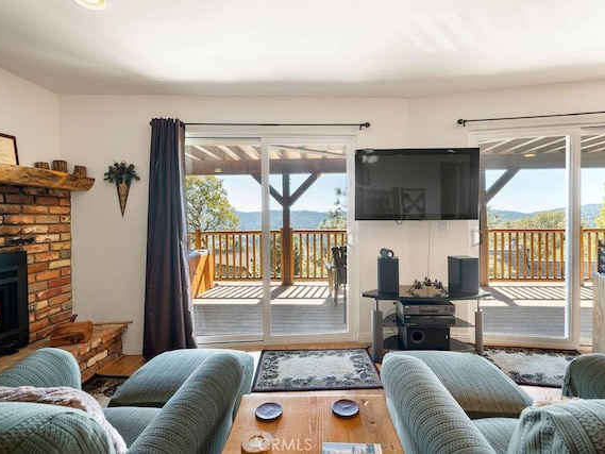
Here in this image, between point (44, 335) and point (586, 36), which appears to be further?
point (44, 335)

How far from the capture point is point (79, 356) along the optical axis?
2381 mm

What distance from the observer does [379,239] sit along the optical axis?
3.08 m

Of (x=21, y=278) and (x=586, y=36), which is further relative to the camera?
(x=21, y=278)

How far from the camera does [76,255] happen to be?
117 inches

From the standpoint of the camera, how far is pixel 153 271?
2.80 meters

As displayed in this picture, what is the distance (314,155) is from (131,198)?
67.9 inches

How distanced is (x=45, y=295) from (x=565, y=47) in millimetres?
4319

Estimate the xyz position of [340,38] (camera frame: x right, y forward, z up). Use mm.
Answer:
(246, 2056, 1199)

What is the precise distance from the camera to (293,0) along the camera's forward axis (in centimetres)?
171

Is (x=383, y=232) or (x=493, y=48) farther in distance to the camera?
(x=383, y=232)

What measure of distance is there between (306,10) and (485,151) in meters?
2.18

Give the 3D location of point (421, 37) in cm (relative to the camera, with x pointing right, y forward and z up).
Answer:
(76, 205, 121)

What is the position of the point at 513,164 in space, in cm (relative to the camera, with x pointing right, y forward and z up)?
(200, 303, 59)

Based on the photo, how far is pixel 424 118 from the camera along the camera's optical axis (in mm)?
3012

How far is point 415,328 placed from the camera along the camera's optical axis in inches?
102

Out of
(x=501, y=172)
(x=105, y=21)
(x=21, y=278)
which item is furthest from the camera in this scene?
(x=501, y=172)

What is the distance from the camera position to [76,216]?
2968 millimetres

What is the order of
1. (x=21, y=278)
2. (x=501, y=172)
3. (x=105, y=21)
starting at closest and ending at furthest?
(x=105, y=21) < (x=21, y=278) < (x=501, y=172)

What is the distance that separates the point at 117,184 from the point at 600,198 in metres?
4.35

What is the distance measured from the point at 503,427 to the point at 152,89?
10.7 feet

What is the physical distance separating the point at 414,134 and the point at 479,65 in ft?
2.52

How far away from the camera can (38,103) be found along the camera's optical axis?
2748mm
